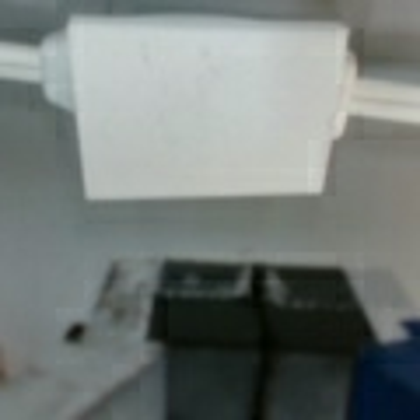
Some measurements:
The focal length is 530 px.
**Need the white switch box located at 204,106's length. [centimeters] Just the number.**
5.3

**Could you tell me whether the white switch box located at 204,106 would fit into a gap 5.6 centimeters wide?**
yes

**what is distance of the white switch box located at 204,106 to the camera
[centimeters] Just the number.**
8.9

